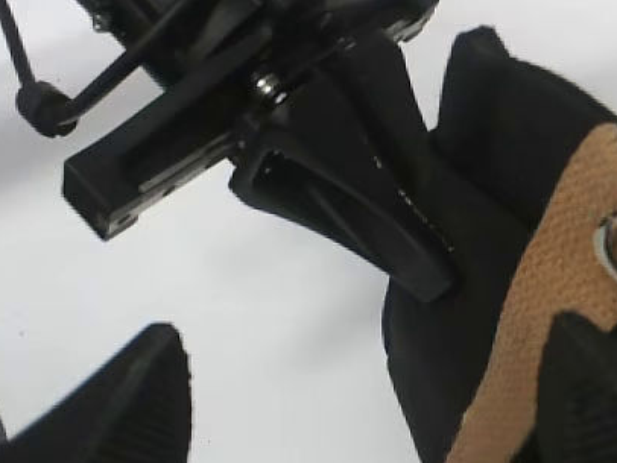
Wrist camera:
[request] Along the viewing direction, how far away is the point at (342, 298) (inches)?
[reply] 14.4 inches
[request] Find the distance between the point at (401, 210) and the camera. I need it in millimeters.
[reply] 221 millimeters
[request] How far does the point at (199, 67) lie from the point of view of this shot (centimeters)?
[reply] 21.7 centimeters
